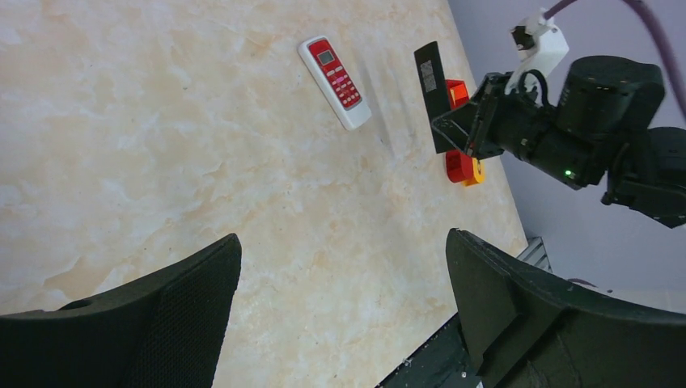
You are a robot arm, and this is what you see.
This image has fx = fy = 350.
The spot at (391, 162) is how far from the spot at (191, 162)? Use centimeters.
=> It's about 29.8 centimeters.
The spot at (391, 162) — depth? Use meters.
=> I'd say 0.544 meters.
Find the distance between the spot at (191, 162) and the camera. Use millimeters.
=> The depth is 347 millimeters.
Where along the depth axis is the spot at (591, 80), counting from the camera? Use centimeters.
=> Roughly 28.4 centimeters.
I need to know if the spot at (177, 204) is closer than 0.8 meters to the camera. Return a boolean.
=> True
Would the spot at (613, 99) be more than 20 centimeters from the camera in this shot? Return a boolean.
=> True
